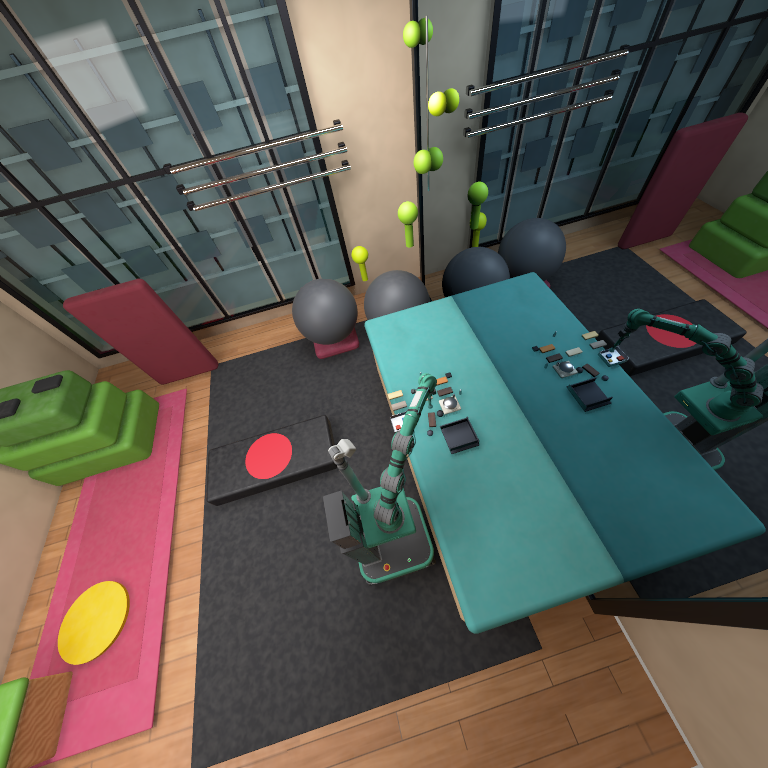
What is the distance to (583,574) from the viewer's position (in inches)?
66.66

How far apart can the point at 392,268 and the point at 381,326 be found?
5.262 ft

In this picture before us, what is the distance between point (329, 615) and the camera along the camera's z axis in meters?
2.37

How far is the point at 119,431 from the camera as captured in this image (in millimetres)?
3118

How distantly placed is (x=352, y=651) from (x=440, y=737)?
69.4 centimetres

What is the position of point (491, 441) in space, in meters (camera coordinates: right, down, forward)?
(0.722, 0.386, 2.157)

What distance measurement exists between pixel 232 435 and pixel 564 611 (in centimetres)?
319.9

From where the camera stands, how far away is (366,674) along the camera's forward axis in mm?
2157

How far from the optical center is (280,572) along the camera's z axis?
8.413 feet

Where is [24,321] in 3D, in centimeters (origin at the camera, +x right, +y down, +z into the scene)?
(-378.5, -65.8, 338.2)

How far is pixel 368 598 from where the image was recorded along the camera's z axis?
94.22 inches

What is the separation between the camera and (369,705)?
2072mm

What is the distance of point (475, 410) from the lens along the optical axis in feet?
7.54

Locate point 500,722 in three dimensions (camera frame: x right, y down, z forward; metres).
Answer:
(0.713, 2.071, 1.965)

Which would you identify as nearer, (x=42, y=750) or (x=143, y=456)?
(x=42, y=750)

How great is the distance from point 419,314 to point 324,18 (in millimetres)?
2215

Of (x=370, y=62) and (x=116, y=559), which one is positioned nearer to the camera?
(x=370, y=62)

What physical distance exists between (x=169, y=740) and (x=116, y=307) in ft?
10.85

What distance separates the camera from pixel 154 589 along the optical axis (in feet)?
8.47

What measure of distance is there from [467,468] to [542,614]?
1.20m

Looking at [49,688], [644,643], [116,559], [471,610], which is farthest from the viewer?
[116,559]

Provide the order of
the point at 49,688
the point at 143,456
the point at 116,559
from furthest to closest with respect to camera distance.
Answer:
the point at 143,456 > the point at 116,559 > the point at 49,688

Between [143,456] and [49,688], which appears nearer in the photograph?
[49,688]
